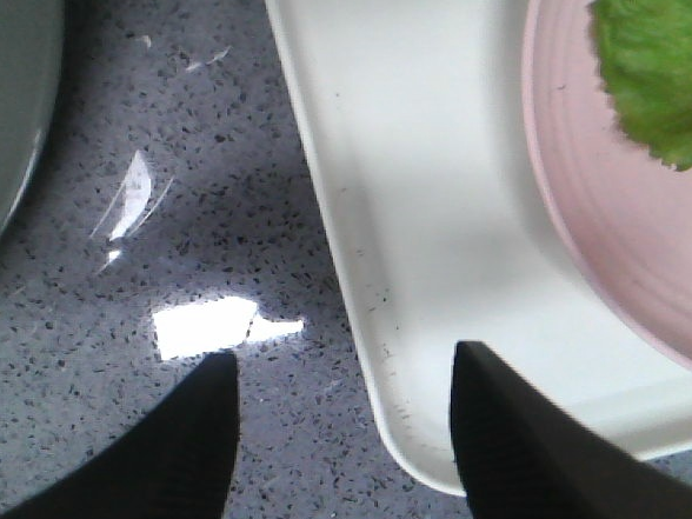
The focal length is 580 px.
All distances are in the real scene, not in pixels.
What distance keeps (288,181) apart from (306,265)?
0.028 meters

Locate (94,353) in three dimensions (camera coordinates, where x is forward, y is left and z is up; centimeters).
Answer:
(19.7, 8.4, -3.2)

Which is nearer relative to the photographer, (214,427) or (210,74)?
(214,427)

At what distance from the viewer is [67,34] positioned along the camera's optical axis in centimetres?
18.2

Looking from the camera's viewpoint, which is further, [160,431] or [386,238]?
[386,238]

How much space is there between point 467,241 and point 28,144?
0.133 m

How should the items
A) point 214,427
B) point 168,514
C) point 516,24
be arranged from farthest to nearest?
point 516,24
point 214,427
point 168,514

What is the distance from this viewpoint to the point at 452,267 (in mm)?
190

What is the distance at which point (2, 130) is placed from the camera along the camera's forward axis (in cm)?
16.5

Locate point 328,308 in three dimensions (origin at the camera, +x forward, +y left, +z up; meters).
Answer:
(0.193, 0.006, -0.016)

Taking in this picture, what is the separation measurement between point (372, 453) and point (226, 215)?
0.094 metres

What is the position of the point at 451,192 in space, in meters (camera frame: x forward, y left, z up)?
(0.186, -0.034, 0.022)

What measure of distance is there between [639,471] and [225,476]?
0.228 feet

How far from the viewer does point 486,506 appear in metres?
0.101

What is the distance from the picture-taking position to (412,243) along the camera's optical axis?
189mm

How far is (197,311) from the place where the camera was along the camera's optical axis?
7.65 inches

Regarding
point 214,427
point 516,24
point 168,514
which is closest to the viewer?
point 168,514

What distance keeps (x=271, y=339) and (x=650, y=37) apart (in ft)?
0.489

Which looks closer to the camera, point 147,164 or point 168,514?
point 168,514

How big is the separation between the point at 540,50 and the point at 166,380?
15.8 cm

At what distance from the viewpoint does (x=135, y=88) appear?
0.184 meters

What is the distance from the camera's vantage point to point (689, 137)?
0.163 m

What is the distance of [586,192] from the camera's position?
179 mm
